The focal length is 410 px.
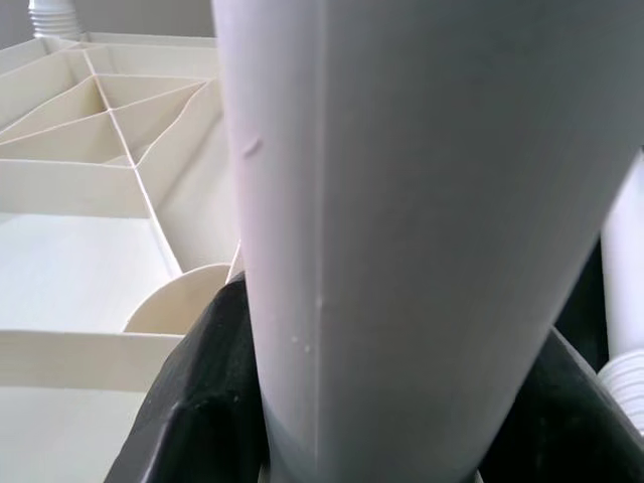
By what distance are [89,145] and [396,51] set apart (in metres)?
0.305

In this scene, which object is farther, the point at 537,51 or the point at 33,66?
the point at 33,66

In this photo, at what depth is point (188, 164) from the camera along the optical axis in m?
0.306

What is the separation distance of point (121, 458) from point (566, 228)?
0.063m

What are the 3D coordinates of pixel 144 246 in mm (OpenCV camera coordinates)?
(-105, 5, 235)

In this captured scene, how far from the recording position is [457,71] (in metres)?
0.038

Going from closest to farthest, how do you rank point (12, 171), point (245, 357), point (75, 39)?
1. point (245, 357)
2. point (12, 171)
3. point (75, 39)

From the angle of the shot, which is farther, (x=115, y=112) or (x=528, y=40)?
(x=115, y=112)

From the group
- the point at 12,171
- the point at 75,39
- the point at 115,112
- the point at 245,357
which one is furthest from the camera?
the point at 75,39

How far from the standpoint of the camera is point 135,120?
1.032 ft

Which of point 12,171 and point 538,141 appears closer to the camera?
point 538,141

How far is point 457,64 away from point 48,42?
544 millimetres

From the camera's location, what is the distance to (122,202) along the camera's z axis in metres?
0.247

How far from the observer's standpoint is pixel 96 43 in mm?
452

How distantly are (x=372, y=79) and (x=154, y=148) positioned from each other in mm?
257

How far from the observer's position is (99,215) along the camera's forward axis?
0.252 meters

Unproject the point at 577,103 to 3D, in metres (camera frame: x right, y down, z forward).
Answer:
(0.024, -0.013, 0.038)

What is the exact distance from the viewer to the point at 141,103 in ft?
1.067

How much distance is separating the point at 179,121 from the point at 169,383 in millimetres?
283

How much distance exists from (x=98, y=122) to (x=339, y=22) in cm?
31.3

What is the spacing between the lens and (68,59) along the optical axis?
0.417 meters

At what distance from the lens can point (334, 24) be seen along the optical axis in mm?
38

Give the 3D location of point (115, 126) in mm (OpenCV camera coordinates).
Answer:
(-153, -83, 295)
